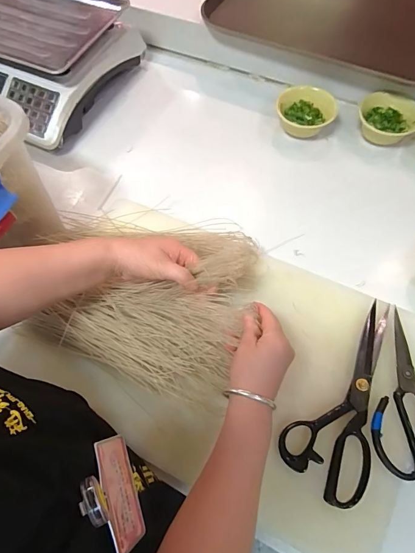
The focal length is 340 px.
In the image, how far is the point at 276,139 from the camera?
71.0 centimetres

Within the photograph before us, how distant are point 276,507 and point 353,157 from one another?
0.613 meters

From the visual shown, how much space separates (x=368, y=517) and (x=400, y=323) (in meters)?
0.254

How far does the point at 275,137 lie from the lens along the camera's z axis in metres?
0.711

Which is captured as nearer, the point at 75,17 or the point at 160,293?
the point at 160,293

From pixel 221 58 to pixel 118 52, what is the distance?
0.223 m

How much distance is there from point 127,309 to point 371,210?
45.0 cm

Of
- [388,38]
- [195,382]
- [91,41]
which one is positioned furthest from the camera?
[388,38]

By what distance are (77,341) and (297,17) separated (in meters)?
0.875

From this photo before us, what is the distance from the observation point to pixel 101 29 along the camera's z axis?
2.256ft

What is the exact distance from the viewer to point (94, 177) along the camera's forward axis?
66.6 cm

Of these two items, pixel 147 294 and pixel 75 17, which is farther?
pixel 75 17

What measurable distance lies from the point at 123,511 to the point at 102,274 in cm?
26.0

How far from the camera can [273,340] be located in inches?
14.87

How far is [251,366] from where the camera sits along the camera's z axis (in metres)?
0.367

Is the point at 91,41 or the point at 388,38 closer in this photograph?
the point at 91,41

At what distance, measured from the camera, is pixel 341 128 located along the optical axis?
2.381ft

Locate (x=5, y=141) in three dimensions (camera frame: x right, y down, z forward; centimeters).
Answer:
(-23.6, -15.4, 40.8)

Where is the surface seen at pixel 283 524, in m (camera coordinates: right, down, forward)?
(0.090, 0.296, 0.376)

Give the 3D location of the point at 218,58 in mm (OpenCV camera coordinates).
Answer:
(20, -467, 805)

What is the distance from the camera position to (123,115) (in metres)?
0.743

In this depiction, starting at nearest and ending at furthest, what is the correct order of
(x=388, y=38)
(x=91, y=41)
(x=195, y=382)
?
(x=195, y=382), (x=91, y=41), (x=388, y=38)

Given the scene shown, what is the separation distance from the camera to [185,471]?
40.4cm
